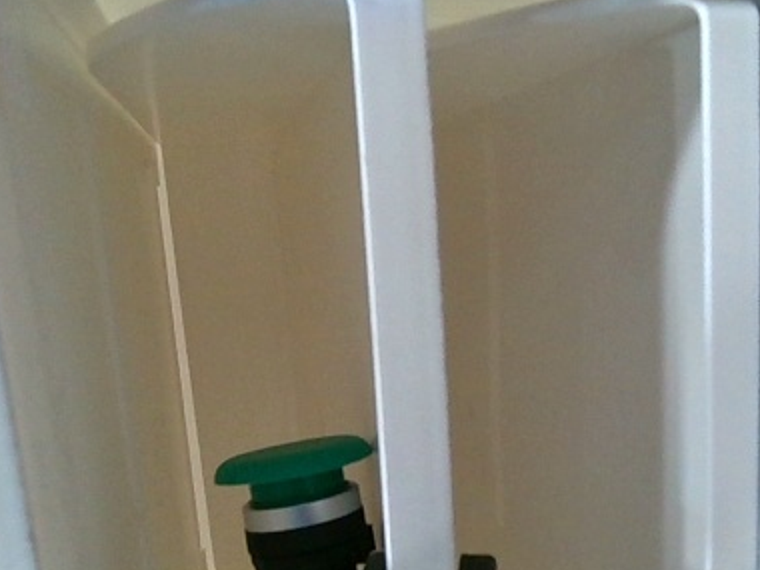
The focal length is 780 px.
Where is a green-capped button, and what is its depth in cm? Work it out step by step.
Position in the image: (287, 475)
Edge pixels: (232, 485), (363, 459)
Apparent size = √((363 - 232)² + (485 - 459)²) = 134 px
Actual size ≈ 3.1 cm
Distance from the camera = focal length × actual size / apparent size = 780 × 3.1 / 134 = 18.0 cm
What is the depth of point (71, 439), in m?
0.142
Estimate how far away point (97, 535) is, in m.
0.150
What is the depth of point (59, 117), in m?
0.155
